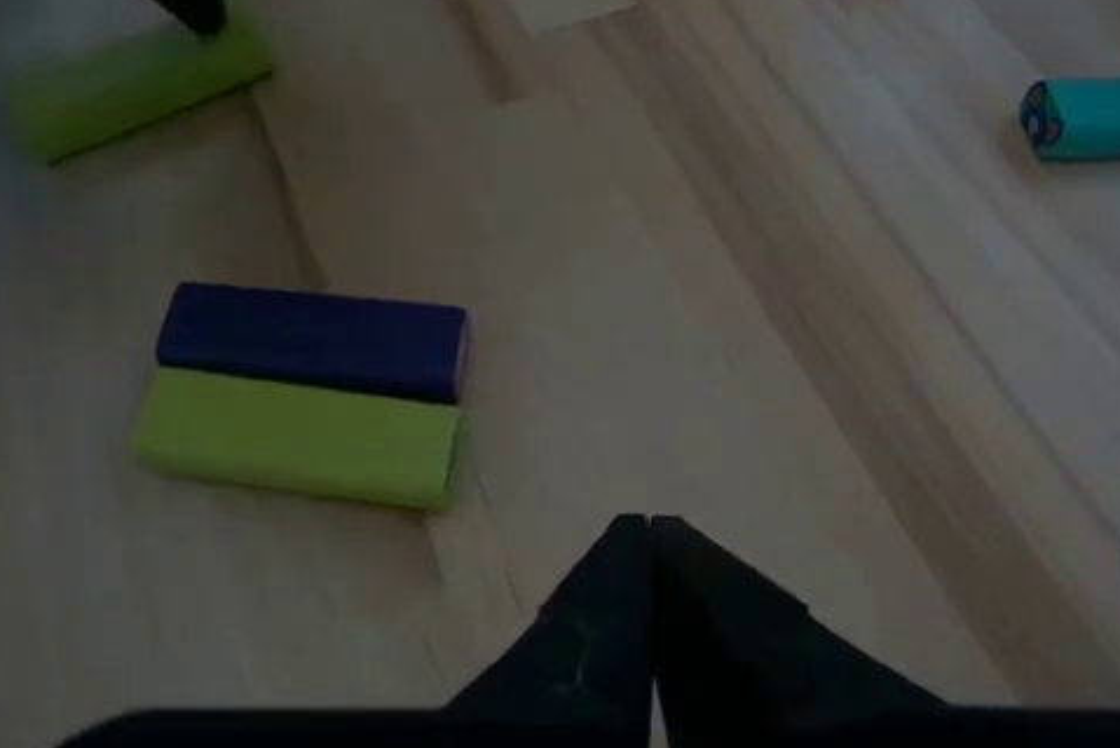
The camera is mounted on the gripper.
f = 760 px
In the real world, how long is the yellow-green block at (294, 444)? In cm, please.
About 7.5 centimetres.
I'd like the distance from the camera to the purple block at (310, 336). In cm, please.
About 19.1 centimetres.
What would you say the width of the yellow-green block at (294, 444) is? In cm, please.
About 2.5 centimetres.
